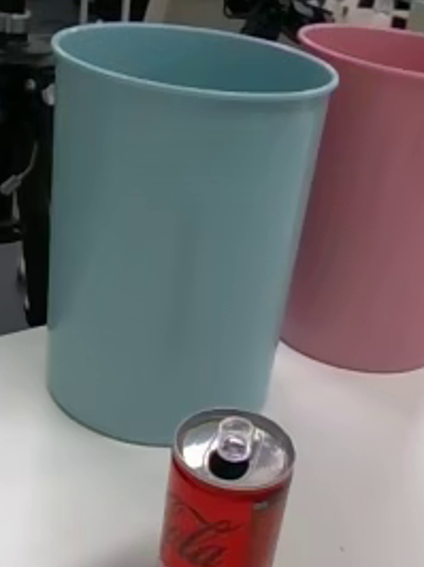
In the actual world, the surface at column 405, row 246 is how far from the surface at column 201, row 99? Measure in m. 0.225 meters.
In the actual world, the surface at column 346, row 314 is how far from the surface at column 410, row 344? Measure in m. 0.057 meters.
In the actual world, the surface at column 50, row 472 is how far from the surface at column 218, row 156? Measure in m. 0.205 meters.
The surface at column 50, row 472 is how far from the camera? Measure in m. 0.483 meters.
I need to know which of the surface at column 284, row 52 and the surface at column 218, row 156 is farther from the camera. The surface at column 284, row 52.
